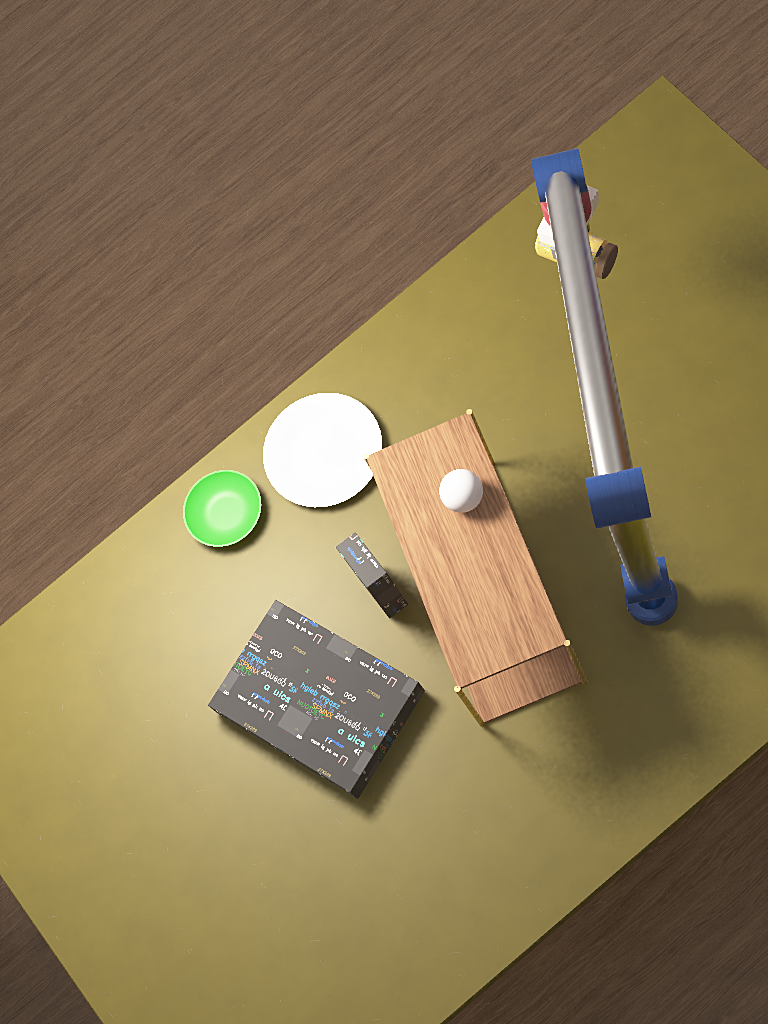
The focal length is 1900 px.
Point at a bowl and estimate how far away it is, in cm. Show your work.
Pixel: (222, 508)
Opposite edges: (183, 508), (260, 508)
Size in the image = 260 − 183 = 77 px
True size ≈ 13.4 cm
Depth = focal length × true size / size in the image = 1900 × 13.4 / 77 = 330.6 cm
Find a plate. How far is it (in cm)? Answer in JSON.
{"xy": [321, 449], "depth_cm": 326.1}
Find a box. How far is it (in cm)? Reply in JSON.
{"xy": [372, 575], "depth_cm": 298.1}
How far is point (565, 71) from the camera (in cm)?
442.4
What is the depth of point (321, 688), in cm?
306.0
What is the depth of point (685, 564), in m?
3.060
